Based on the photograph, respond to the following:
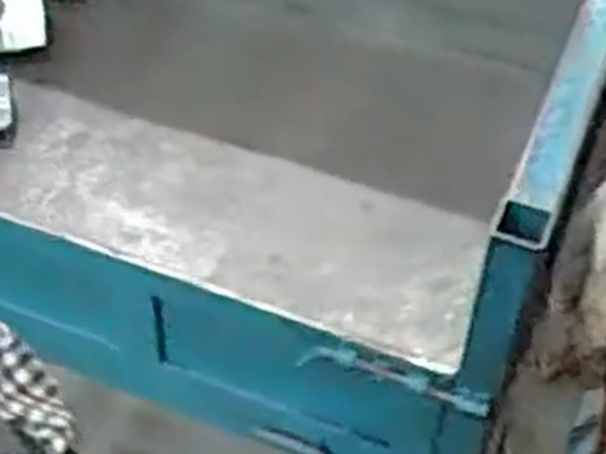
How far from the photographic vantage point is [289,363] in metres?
1.027

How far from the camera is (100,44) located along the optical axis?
1.492 metres

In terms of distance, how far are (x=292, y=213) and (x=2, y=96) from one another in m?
0.385

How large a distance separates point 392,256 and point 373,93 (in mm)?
243

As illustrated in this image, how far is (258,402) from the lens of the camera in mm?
1104

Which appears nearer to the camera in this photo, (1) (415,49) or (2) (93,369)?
(2) (93,369)

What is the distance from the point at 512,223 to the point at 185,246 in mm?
591

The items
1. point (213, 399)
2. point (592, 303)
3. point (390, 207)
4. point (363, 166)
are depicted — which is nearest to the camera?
point (592, 303)

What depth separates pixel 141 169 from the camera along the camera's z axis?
137.0 centimetres

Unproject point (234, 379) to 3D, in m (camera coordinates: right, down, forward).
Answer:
(-0.067, 0.149, 1.093)

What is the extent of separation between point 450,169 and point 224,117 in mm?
302

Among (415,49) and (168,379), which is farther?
(415,49)

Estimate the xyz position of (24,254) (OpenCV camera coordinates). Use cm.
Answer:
(-27.2, 2.7, 108.0)

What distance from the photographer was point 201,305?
1020 mm

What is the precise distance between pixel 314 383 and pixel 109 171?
0.467 metres

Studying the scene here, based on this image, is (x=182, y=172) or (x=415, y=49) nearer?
(x=182, y=172)

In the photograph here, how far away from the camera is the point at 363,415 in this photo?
1047mm

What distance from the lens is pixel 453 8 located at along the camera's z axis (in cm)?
150.0

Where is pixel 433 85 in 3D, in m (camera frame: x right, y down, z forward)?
(0.166, -0.180, 1.452)

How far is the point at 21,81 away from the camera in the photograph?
1401mm

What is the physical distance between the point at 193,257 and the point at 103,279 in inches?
11.75

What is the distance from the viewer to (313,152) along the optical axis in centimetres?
148.1

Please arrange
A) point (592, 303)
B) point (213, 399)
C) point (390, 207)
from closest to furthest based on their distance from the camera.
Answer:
point (592, 303) < point (213, 399) < point (390, 207)
